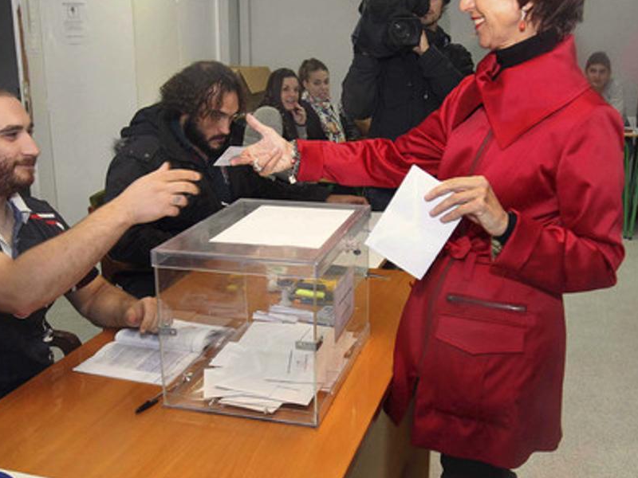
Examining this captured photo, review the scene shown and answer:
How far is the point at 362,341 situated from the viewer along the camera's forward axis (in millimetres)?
1726

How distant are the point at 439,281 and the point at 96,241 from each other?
70 centimetres

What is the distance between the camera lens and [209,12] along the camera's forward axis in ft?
21.9

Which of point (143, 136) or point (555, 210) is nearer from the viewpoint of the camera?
point (555, 210)

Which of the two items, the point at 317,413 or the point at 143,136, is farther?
the point at 143,136

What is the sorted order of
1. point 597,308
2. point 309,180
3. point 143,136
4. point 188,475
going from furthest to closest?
point 597,308, point 143,136, point 309,180, point 188,475

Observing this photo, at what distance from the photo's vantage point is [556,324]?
4.73 ft

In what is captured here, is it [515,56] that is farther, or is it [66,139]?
[66,139]

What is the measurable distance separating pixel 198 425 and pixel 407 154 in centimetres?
82

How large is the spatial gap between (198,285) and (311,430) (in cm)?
38

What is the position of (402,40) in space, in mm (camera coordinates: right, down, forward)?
(303, -729, 2702)

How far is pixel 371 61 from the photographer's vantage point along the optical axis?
2914 millimetres

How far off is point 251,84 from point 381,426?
5.37 m

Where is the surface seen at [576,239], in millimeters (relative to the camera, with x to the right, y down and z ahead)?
(448, 1, 1313)

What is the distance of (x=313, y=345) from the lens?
4.59ft

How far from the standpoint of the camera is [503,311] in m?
1.40

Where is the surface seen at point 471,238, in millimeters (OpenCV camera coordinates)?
(295, -1, 1442)

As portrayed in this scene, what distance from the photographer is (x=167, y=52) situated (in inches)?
217

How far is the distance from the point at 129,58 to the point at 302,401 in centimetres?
398

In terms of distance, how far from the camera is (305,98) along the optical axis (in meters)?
4.72

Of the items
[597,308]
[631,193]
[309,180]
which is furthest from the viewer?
[631,193]

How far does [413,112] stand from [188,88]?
41.7 inches

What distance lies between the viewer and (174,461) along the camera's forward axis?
1.21m
